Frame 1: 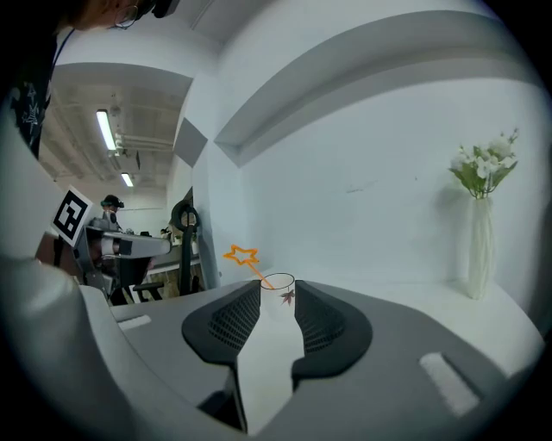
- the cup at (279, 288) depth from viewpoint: 25.4 centimeters.
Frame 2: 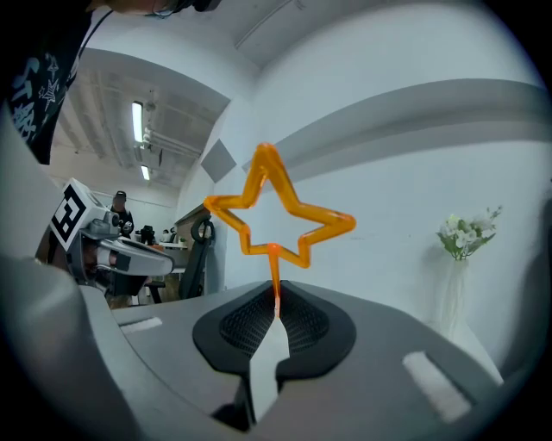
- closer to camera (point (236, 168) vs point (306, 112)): Point (306, 112).
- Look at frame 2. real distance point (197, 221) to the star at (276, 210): 42.8 centimeters.
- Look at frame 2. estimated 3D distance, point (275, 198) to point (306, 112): 45.6 centimeters.
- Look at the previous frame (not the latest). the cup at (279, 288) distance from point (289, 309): 5.6 centimeters.
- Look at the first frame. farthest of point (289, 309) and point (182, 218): Point (182, 218).
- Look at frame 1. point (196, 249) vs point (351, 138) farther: Point (196, 249).
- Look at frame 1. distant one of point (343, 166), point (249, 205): Point (249, 205).
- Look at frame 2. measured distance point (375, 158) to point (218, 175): 97.5 centimeters.
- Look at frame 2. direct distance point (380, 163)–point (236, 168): 74.0 centimeters.
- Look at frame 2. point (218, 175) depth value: 91.9 centimeters.
